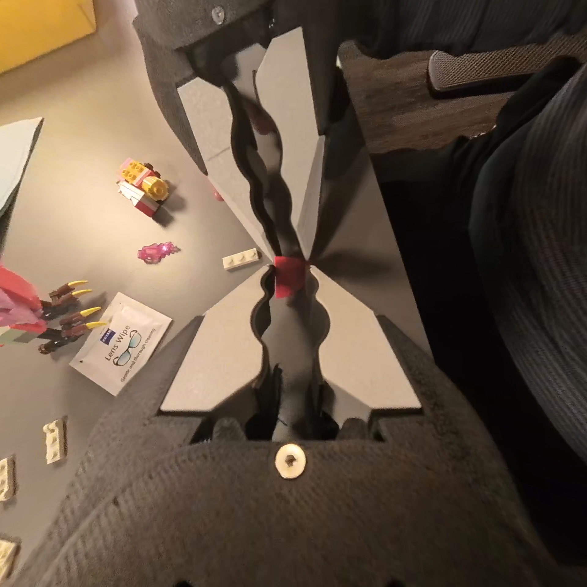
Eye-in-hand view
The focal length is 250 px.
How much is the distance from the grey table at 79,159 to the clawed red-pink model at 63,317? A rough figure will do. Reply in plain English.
The segment joining the grey table at 79,159 and the clawed red-pink model at 63,317 has a length of 0.16 m.

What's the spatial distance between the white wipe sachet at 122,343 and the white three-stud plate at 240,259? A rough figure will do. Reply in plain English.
As the crow flies, the white wipe sachet at 122,343 to the white three-stud plate at 240,259 is 0.10 m.

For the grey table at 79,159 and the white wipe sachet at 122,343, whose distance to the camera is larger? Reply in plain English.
Of the grey table at 79,159 and the white wipe sachet at 122,343, the one sitting further away is the grey table.

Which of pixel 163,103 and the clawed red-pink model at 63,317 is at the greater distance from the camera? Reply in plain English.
For pixel 163,103 versus the clawed red-pink model at 63,317, the deeper object is the clawed red-pink model at 63,317.

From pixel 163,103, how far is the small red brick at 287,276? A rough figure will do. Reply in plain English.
The actual distance between pixel 163,103 and the small red brick at 287,276 is close to 0.11 m.

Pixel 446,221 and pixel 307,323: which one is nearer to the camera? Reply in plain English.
Depth-wise, of pixel 446,221 and pixel 307,323, the nearer is pixel 307,323.

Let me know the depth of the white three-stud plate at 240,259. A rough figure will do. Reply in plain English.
From the viewpoint of this photo, the white three-stud plate at 240,259 is 0.16 m away.

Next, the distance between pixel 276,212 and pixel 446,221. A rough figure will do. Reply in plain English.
Pixel 276,212 and pixel 446,221 are 0.16 m apart.

